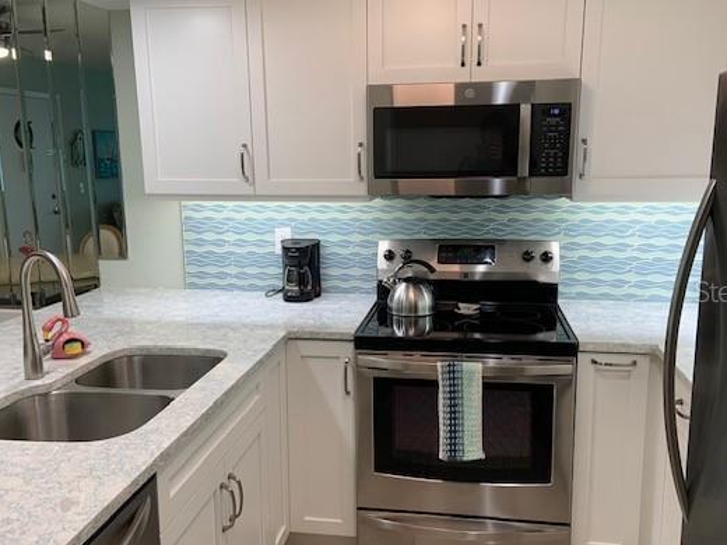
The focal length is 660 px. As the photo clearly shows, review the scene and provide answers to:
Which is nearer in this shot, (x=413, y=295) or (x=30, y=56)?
(x=413, y=295)

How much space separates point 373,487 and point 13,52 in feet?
8.29

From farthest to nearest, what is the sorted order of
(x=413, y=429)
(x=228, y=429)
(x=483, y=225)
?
(x=483, y=225), (x=413, y=429), (x=228, y=429)

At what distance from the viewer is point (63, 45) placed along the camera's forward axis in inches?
119

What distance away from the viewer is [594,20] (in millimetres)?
2272

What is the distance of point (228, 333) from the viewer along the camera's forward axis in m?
2.34

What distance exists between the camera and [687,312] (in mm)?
2520

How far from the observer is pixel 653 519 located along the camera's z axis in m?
2.21

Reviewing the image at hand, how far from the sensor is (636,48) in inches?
89.3

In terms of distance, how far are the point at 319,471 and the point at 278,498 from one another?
0.18m

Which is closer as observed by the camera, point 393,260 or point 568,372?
point 568,372

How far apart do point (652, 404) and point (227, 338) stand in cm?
147

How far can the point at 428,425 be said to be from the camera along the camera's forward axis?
7.55ft

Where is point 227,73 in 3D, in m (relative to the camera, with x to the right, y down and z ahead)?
(-0.52, -0.76, 2.54)

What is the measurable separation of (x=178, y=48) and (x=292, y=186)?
2.22 ft

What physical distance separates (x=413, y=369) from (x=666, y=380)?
3.37ft

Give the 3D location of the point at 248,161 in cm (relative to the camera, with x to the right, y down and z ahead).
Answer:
(-45, -43, 258)

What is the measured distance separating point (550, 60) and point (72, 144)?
217 centimetres

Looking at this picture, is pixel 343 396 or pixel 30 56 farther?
pixel 30 56

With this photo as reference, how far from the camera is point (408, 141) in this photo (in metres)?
2.37

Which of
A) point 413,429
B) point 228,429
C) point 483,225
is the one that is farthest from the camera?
point 483,225

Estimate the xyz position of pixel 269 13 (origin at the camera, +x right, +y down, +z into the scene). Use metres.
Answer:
(-0.35, -0.96, 2.48)

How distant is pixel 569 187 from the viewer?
232cm
